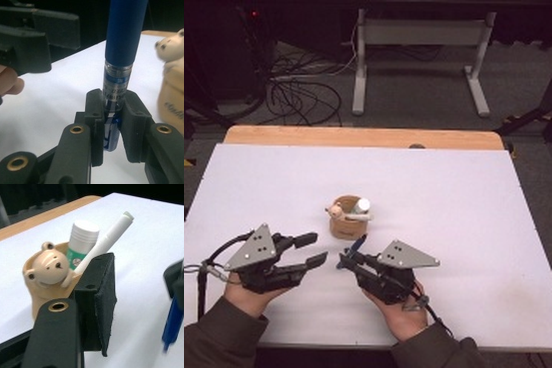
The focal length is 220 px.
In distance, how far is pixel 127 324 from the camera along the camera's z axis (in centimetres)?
24.4

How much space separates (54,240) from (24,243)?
0.052 m

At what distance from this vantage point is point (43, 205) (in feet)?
8.494

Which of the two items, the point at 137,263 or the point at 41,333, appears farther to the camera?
the point at 137,263

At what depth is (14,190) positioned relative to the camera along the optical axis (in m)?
2.339

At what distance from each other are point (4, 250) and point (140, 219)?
0.273 metres

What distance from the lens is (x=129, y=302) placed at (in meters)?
0.273

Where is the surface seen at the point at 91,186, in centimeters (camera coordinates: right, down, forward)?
(0.3, -53.9, 136.6)

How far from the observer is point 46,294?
0.202m

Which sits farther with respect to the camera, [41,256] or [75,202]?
[75,202]

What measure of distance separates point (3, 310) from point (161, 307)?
19.3 cm

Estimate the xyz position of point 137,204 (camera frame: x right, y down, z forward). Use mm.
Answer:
(116, -183, 556)

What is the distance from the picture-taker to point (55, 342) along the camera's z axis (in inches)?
2.49

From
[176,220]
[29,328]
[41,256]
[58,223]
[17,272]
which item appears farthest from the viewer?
[58,223]

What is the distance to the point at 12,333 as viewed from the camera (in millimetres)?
263

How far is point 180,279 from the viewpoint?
0.464ft

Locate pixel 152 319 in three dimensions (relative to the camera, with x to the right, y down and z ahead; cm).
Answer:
(6.9, 5.1, 24.4)

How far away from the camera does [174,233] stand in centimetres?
41.0

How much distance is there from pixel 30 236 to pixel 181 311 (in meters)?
0.375

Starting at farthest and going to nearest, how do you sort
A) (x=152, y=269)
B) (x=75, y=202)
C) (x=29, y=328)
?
(x=75, y=202) → (x=152, y=269) → (x=29, y=328)

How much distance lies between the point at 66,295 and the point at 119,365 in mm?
83

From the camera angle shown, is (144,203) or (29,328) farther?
(144,203)
